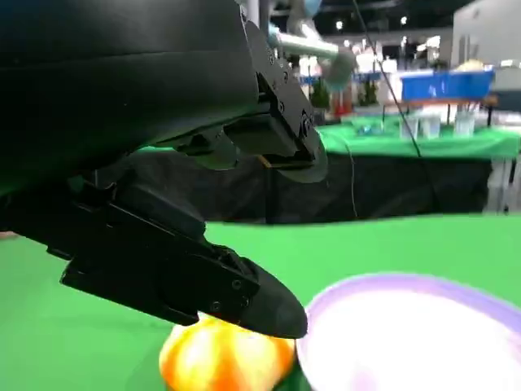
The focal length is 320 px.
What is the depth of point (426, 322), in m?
0.294
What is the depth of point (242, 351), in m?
0.219
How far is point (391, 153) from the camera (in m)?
0.868
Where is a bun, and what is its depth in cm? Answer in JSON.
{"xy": [224, 358], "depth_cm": 21.4}
